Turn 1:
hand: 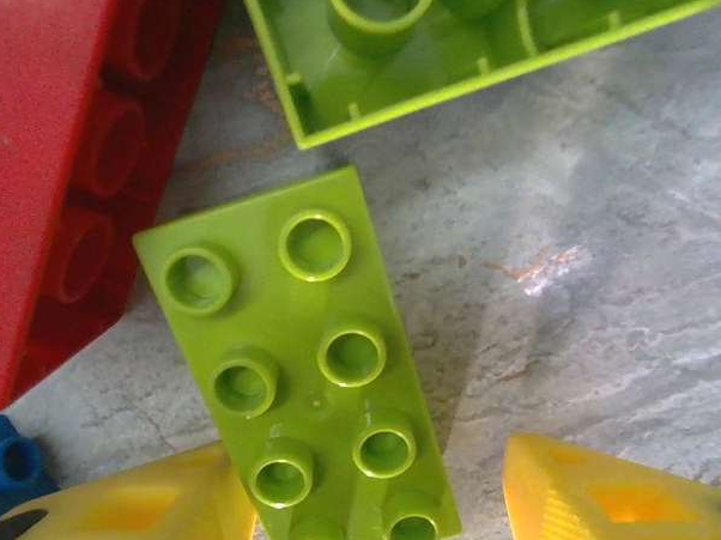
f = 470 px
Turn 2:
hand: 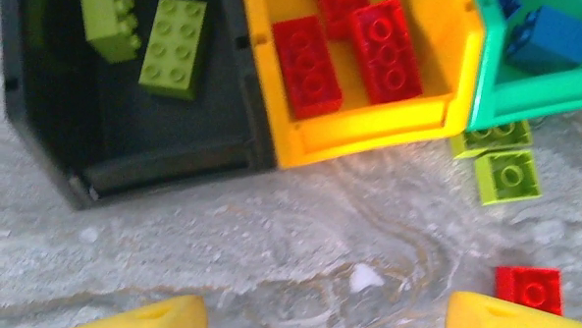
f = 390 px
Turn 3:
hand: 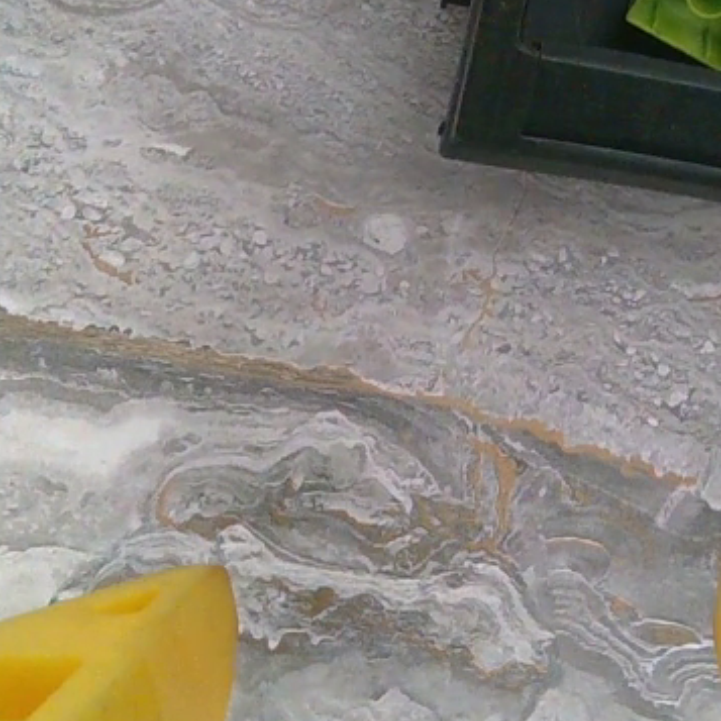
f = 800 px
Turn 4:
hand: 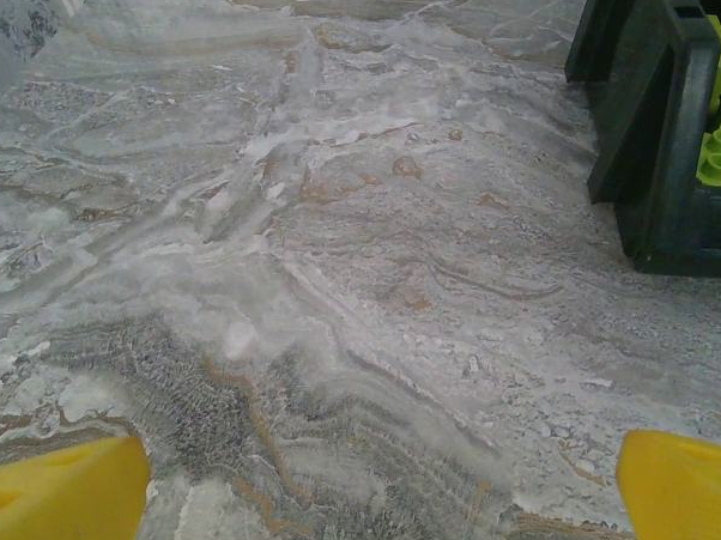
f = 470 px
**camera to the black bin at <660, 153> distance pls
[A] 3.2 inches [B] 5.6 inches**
[B] 5.6 inches

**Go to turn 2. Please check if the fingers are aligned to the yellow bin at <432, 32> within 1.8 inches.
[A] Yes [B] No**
[B] No

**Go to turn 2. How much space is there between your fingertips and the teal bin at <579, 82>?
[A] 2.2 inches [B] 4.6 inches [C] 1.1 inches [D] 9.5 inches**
[D] 9.5 inches

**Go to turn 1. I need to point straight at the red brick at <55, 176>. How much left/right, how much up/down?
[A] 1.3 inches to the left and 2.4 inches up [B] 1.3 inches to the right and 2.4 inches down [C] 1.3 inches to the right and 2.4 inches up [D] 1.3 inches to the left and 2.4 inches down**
[A] 1.3 inches to the left and 2.4 inches up

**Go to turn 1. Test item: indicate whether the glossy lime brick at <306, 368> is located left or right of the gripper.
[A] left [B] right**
[A] left

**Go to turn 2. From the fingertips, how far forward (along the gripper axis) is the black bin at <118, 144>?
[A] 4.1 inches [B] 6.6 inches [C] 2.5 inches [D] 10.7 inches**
[B] 6.6 inches

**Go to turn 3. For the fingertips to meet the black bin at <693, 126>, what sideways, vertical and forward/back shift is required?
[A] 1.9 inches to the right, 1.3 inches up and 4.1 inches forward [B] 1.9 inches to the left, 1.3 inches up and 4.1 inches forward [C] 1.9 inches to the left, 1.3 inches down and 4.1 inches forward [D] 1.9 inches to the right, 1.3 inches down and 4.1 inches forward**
[A] 1.9 inches to the right, 1.3 inches up and 4.1 inches forward

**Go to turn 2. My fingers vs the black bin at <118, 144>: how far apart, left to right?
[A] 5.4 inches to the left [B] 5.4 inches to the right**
[A] 5.4 inches to the left

